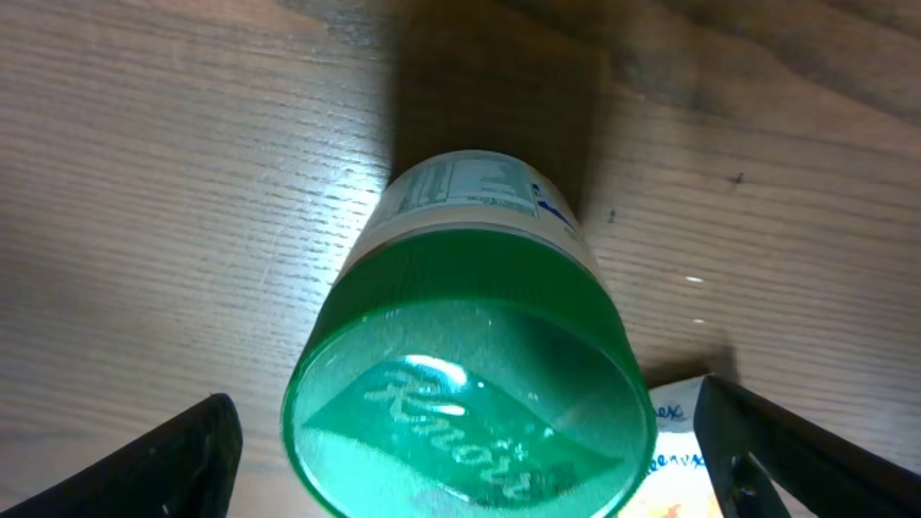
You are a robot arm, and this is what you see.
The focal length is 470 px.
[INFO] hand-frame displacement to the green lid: 0.2 centimeters to the right; 1.3 centimeters up; 0.9 centimeters back
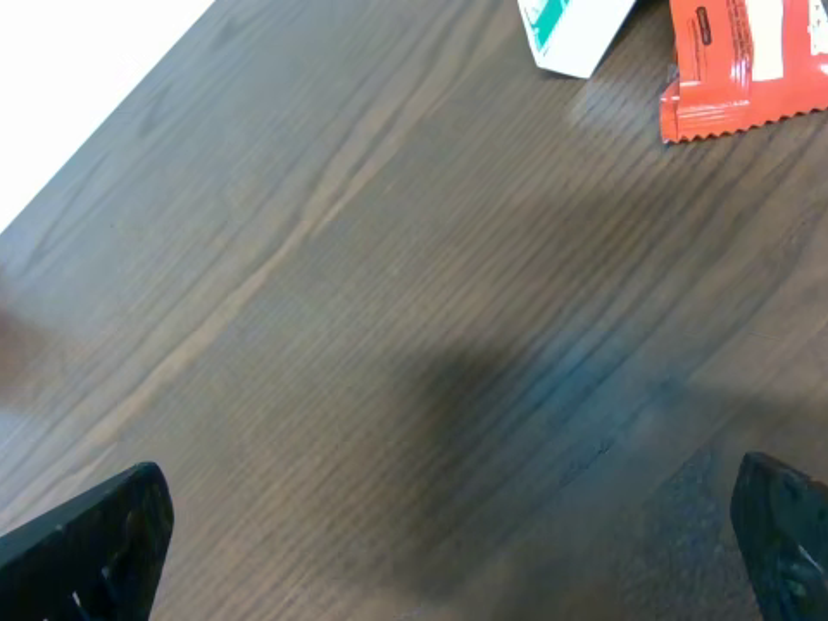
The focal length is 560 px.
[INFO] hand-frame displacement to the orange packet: 9.2 centimeters to the right; 7.2 centimeters up; 11.0 centimeters forward
